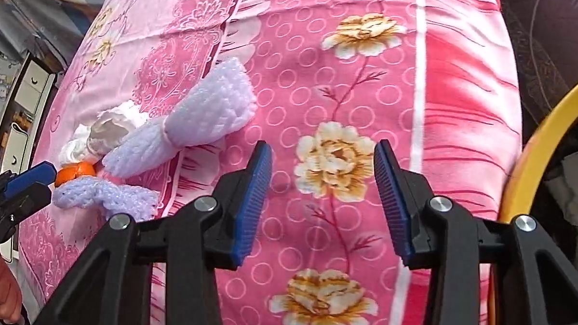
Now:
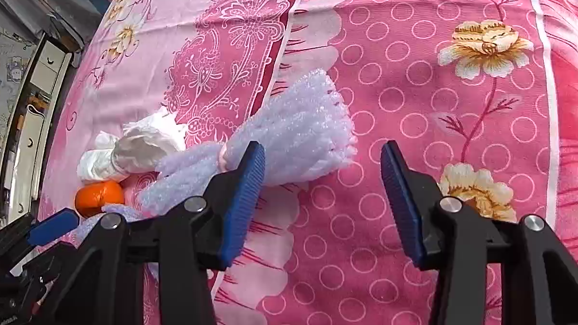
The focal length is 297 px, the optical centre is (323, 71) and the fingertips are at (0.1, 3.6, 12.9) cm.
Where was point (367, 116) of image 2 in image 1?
[268, 92]
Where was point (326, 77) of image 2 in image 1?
[237, 64]
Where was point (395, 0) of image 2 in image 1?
[300, 6]
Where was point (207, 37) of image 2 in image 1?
[167, 45]
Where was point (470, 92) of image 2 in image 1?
[344, 68]
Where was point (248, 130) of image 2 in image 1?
[180, 105]
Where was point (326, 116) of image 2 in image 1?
[232, 91]
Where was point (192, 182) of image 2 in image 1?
[142, 144]
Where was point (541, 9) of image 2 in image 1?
[424, 2]
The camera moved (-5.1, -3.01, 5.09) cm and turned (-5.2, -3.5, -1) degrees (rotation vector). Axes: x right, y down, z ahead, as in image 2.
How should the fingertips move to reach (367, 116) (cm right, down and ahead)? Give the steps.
Same point in image 1: (268, 92)
Lens distortion: small
With the camera's turn undone = (268, 92) rotated by (5.2, 3.5, 1) degrees = (287, 64)
Disparity in x = 287 - 367 = -80 px
Pixels from centre = 287 - 323 = -36 px
Depth = (focal length * move right - pixels from centre * move ahead) / disparity = (297 * (-5.1) - (-36) * 5.09) / (-80) = (-1514.7 - (-183.24)) / (-80) = -1331.46 / (-80) = 16.6 cm
Right of the camera = (x - centre x) * depth / focal length = (367 - 323) * 16.6 / 297 = 2.5 cm
Down from the camera = (y - centre y) * depth / focal length = (116 - 71) * 16.6 / 297 = 2.5 cm
Offset = (right, down, depth) - fingertips = (2.5, 2.5, 16.6) - (0.1, 3.6, 12.9) = (2.4, -1.1, 3.7) cm
If I closed now, would that point be between the fingertips? no
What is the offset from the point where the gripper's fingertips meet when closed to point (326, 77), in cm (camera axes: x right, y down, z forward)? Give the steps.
Same point in image 1: (237, 64)
Lens distortion: small
With the camera's turn undone = (237, 64) rotated by (5.2, 3.5, 1) degrees = (256, 36)
Disparity in x = 256 - 326 = -70 px
Pixels from centre = 256 - 323 = -67 px
Depth = (focal length * move right - pixels from centre * move ahead) / disparity = (297 * (-5.1) - (-67) * 5.09) / (-70) = (-1514.7 - (-341.03)) / (-70) = -1173.67 / (-70) = 16.8 cm
Right of the camera = (x - centre x) * depth / focal length = (326 - 323) * 16.8 / 297 = 0.2 cm
Down from the camera = (y - centre y) * depth / focal length = (77 - 71) * 16.8 / 297 = 0.3 cm
Offset = (right, down, depth) - fingertips = (0.2, 0.3, 16.8) - (0.1, 3.6, 12.9) = (0.1, -3.3, 3.9) cm
If I closed now, would that point be between the fingertips? no
